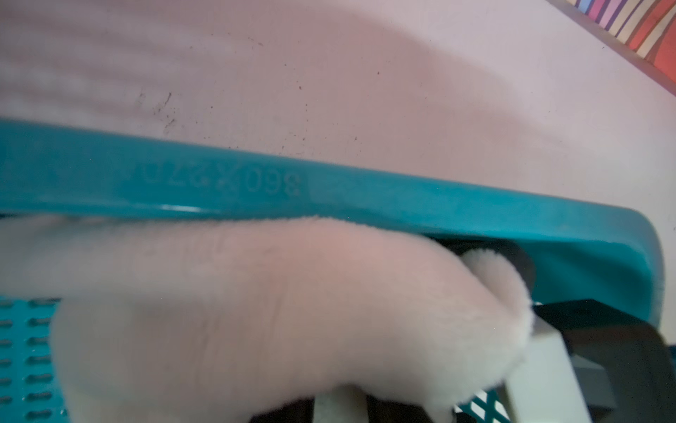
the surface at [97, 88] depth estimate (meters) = 0.118
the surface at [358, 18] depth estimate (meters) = 0.159
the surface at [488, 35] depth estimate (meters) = 0.196
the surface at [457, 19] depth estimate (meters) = 0.185
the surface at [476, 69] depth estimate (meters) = 0.193
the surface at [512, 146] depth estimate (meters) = 0.210
